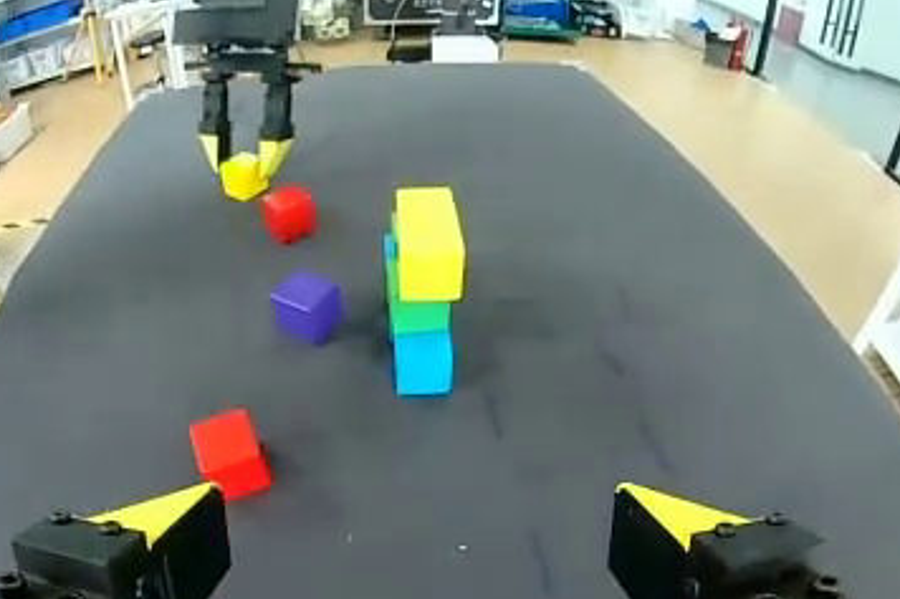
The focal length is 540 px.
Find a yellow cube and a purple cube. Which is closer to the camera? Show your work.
Yellow cube: pixel (425, 211), depth ≈ 27.5 cm
Purple cube: pixel (307, 299), depth ≈ 31.1 cm
Comparison: 27.5 < 31.1
Closer: yellow cube
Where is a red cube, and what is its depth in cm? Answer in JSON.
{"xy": [228, 451], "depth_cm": 23.0}
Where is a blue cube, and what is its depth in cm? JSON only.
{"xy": [425, 360], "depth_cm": 28.8}
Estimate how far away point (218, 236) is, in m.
0.41
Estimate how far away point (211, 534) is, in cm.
9.4
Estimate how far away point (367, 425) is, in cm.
28.2
